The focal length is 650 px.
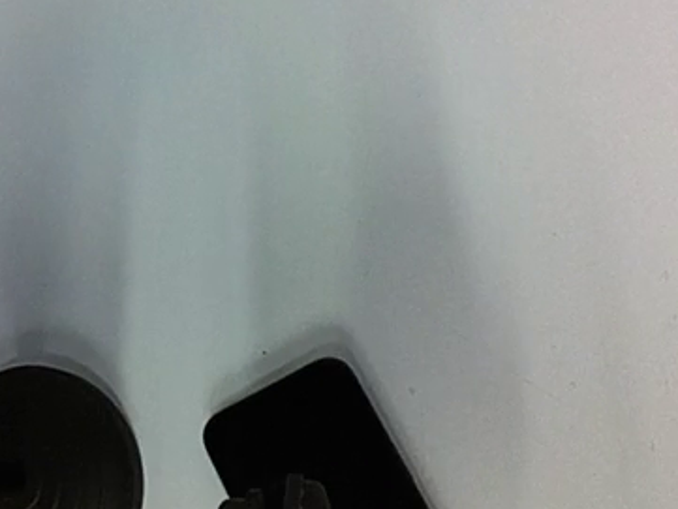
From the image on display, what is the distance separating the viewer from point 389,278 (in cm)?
28.8

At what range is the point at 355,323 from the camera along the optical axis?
0.284m

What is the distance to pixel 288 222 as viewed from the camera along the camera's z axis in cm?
30.2

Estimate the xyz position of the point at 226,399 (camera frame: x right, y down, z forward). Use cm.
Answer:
(-4.9, 6.5, 28.0)

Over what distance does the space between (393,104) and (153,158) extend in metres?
0.126

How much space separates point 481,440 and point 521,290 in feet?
0.220

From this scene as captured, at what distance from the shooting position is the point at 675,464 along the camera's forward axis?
0.247 metres

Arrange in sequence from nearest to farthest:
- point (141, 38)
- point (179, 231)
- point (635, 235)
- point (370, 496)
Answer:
1. point (370, 496)
2. point (635, 235)
3. point (179, 231)
4. point (141, 38)

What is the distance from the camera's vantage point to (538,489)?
0.253 metres

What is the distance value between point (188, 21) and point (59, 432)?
23.5 cm

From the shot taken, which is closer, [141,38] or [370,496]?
[370,496]

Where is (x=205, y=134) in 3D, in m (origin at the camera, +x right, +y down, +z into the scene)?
(-0.068, -0.062, 0.322)

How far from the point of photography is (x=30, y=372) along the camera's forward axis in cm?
28.0

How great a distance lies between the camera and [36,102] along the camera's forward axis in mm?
345

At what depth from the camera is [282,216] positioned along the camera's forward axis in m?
0.303

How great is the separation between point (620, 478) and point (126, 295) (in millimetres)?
241

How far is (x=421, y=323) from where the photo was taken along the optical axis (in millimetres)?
280

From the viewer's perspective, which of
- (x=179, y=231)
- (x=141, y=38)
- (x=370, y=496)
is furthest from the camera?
(x=141, y=38)

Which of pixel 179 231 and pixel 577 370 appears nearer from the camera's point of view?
pixel 577 370

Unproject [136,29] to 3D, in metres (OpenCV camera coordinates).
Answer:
(-0.118, -0.133, 0.350)

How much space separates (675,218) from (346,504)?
19.5 cm

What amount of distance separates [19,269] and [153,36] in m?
0.153

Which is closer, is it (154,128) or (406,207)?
(406,207)
